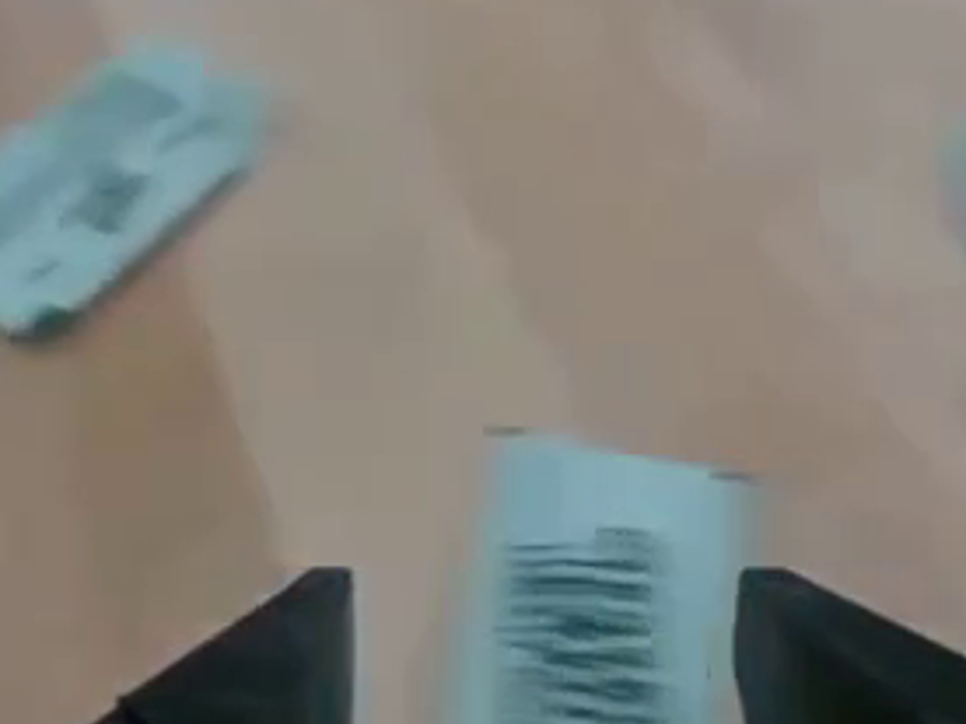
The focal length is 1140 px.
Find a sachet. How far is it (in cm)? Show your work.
Location: (589, 666)
Endpoints: (449, 660), (719, 697)
Size in pixels = sqrt((719 - 449)^2 + (697 - 660)^2) = 273 px
Real size: about 3.4 cm
Depth = focal length * real size / size in pixels = 1140 * 3.4 / 273 = 14.2 cm
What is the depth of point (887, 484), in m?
0.162
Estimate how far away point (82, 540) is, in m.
0.146
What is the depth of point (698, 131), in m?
0.199
